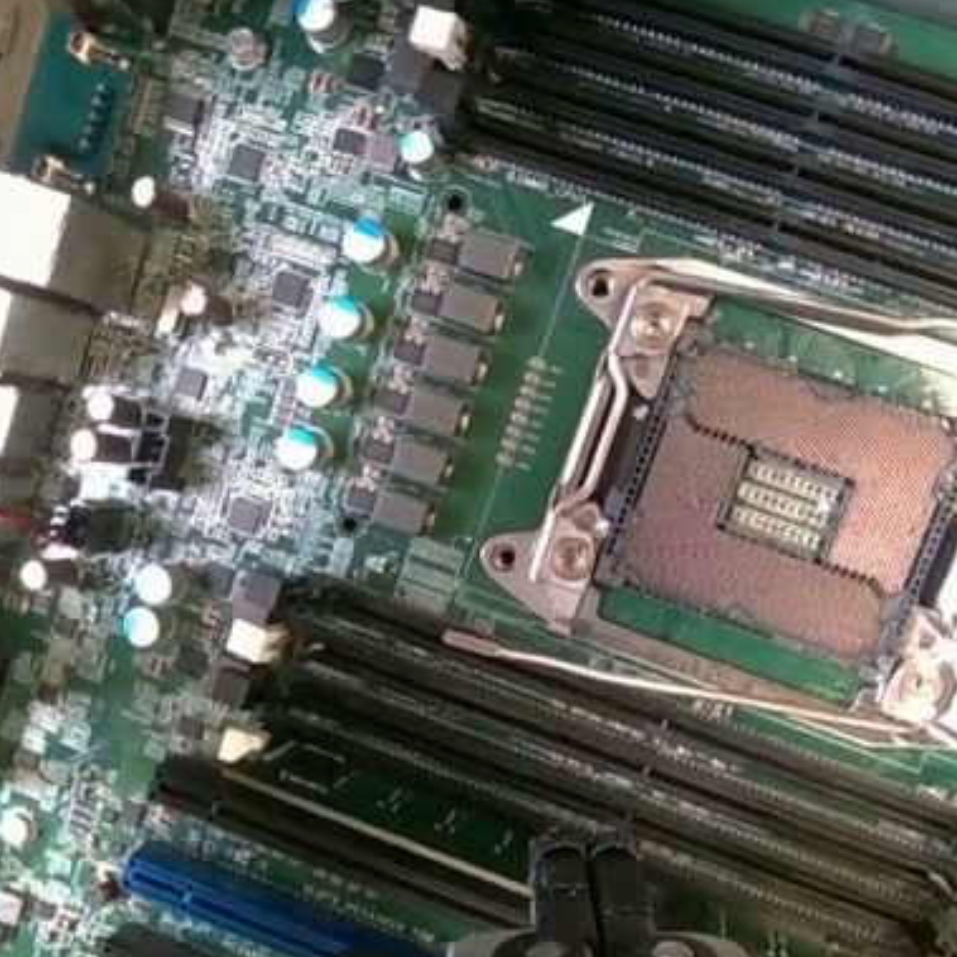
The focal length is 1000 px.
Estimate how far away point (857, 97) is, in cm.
18.1
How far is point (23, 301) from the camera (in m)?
0.181
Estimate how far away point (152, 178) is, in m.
0.187
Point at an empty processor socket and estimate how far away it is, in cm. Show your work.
Position in the image: (781, 513)
Edge pixels: (635, 453), (935, 552)
Size in the image = √((935 - 635)² + (552 - 453)²) = 316 px
Real size ≈ 5.9 cm
Depth = focal length × real size / size in the image = 1000 × 5.9 / 316 = 18.7 cm
